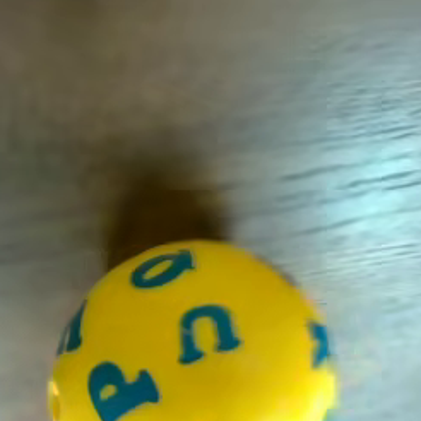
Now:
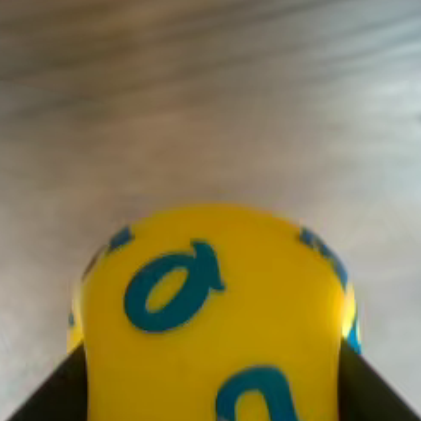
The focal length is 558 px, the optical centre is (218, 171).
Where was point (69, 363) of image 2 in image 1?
on the gripper
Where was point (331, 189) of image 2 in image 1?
out of view
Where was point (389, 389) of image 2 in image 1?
on the gripper
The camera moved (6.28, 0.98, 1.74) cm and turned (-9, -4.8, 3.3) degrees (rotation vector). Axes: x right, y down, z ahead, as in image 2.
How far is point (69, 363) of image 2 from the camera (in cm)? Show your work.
In image 1: it moves with the camera, so can't triangulate
Estimated depth ≈ 8.1 cm
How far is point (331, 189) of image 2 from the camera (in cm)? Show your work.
In image 1: out of view, so can't triangulate
Estimated depth ≈ 18.0 cm
